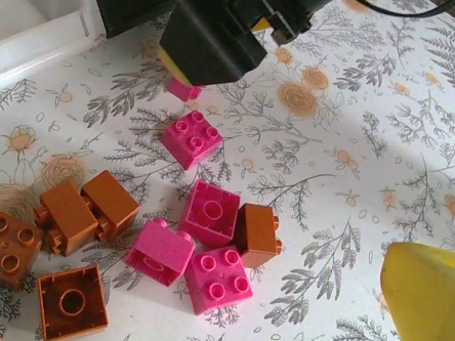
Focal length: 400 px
- The orange lego near x=63, y=213 sideways from the fingers: how far, in millimeters?
- left: 64 mm
- How far are the fingers' ends from the orange-brown lego near x=8, y=243, in millimeters?
- about 155 mm
- Estimate how far the pink lego near x=161, y=253 sits to the left or right of the gripper tips. Report lengths in millimeters.
- left: 10 mm
- how far forward along the gripper's axis is the orange lego near x=63, y=213 relative to the finger tips
Report lengths in millimeters.
- about 106 mm
